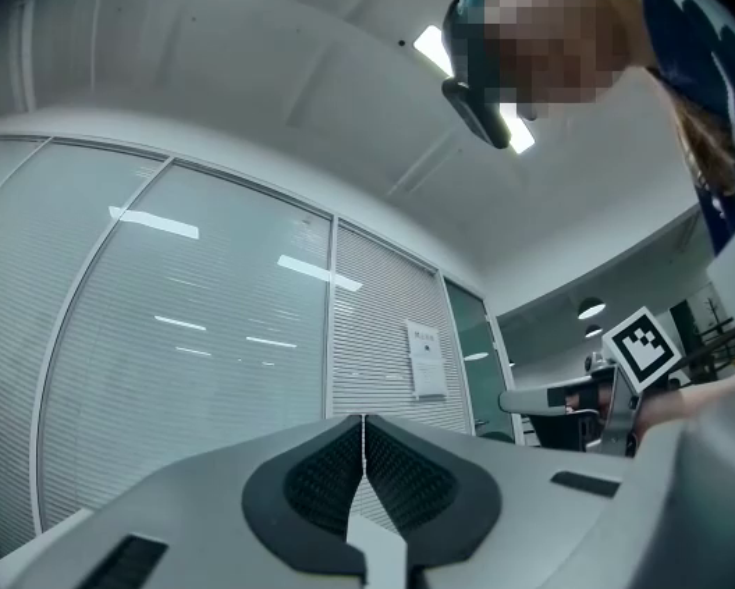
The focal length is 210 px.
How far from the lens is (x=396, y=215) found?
192.8 centimetres

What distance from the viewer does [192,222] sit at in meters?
0.793

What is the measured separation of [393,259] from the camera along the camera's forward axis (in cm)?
154.8

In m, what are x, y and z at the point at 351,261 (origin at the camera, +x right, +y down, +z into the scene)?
(-0.097, -0.204, 1.272)

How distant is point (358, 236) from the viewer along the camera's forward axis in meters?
1.438

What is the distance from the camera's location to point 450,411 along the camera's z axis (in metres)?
1.162

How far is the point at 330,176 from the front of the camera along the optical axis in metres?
1.638

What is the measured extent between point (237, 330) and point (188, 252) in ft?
1.351

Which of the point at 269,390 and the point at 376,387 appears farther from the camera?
the point at 376,387

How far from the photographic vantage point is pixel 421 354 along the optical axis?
1.248 m

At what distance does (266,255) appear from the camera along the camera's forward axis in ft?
3.110

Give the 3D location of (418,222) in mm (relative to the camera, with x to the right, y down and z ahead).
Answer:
(533, -769, 2160)

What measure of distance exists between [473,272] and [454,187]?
1114 millimetres

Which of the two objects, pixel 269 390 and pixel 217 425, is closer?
pixel 217 425

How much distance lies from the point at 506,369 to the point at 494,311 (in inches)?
30.01

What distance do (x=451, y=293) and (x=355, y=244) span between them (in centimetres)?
108.4

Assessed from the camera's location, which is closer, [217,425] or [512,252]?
[217,425]

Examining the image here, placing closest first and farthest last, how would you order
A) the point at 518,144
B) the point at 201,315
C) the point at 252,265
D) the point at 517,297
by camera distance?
the point at 201,315 → the point at 252,265 → the point at 518,144 → the point at 517,297

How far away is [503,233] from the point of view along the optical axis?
2628 mm

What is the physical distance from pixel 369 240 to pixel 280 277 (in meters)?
0.761

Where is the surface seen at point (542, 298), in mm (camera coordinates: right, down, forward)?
(2062, 5, 2088)

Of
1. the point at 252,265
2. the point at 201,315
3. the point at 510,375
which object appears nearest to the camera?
the point at 201,315

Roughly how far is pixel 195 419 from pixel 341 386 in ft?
1.881
